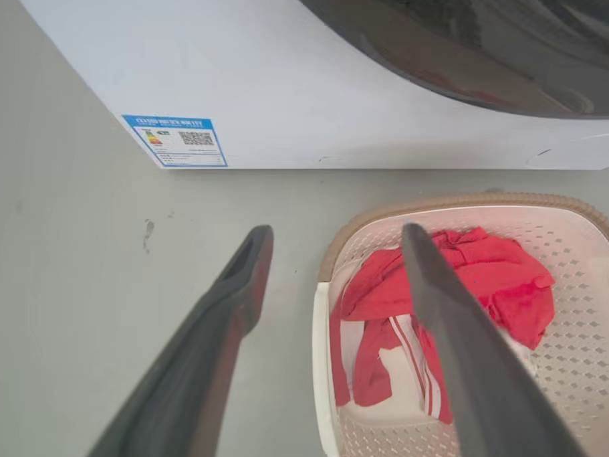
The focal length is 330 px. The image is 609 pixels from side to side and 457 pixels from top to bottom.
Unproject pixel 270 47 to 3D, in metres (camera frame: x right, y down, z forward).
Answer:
(-0.024, -0.127, 0.228)

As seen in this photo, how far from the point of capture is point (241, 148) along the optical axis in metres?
0.38

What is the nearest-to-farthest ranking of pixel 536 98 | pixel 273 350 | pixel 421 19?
pixel 421 19, pixel 536 98, pixel 273 350

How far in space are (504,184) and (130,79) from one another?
1.581 ft

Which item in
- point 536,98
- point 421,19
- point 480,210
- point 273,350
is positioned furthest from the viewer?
point 273,350

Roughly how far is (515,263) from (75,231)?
519 mm

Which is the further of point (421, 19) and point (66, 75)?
point (66, 75)

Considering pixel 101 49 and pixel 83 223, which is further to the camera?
pixel 83 223

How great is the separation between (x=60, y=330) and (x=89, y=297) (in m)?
0.05

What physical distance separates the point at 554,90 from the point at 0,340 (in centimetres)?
59.1

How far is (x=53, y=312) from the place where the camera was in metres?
0.41

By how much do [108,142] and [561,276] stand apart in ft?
1.93

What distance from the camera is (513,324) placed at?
33.0 centimetres

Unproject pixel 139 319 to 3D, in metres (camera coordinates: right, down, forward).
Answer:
(-0.190, 0.105, 0.407)

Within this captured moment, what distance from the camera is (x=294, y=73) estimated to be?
25.4 cm

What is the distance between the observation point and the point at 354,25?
164 millimetres

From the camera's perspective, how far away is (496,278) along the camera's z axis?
1.083ft

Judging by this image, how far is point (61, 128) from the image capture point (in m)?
0.46

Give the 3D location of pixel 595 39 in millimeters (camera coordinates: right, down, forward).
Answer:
(167, -110, 161)

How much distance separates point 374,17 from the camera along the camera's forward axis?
0.16m

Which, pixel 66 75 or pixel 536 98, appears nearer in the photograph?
pixel 536 98

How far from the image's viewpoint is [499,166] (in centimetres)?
43.7

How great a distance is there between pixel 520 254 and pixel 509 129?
0.14m
